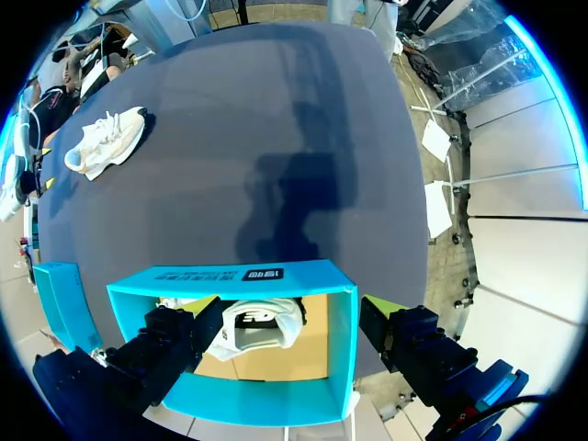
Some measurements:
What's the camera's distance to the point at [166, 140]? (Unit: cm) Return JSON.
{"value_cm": 32.4}
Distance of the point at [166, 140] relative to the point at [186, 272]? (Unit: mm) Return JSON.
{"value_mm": 279}
